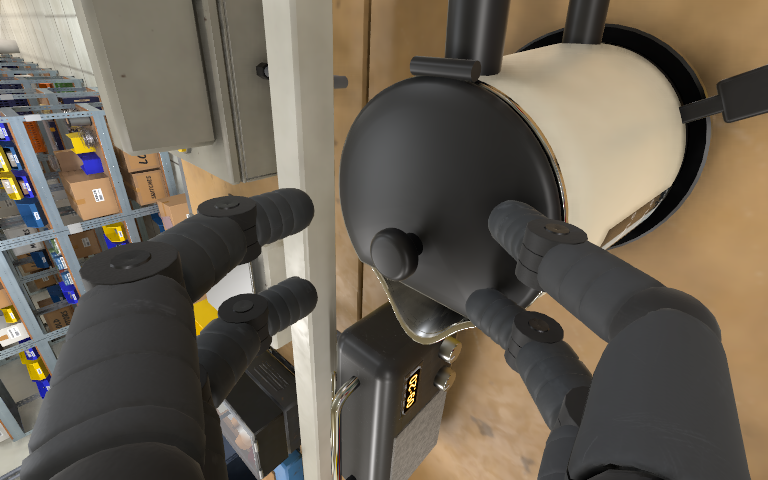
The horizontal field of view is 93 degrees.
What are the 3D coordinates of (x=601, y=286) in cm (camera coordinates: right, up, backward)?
(4.9, -1.0, -8.2)

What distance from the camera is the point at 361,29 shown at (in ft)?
1.387

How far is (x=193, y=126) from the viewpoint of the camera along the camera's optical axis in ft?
1.632

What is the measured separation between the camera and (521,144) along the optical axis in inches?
4.99

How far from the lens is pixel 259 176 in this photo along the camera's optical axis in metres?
0.585

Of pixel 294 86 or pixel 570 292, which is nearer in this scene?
pixel 570 292

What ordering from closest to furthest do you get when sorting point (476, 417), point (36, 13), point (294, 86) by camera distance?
point (294, 86), point (476, 417), point (36, 13)

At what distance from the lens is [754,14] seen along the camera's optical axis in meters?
0.224

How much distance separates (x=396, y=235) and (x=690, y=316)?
0.329 feet

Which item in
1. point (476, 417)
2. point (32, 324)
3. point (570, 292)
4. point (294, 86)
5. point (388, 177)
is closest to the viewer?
point (570, 292)

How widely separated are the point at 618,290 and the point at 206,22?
54.5 centimetres

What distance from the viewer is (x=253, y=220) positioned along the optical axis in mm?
106

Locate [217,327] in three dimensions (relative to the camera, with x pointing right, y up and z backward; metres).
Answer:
(-0.052, -0.027, -0.113)

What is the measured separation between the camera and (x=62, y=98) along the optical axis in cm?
361.0

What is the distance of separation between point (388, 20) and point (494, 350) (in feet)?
1.306

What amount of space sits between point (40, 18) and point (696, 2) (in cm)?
759.2

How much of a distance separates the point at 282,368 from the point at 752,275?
0.852 meters

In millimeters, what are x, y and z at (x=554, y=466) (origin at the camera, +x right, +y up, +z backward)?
(38, -51, -82)

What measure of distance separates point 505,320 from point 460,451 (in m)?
0.519

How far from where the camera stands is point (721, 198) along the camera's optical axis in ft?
0.856

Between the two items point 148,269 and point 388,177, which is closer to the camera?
point 148,269

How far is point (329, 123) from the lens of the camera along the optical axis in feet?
1.289

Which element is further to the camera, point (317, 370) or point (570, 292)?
point (317, 370)
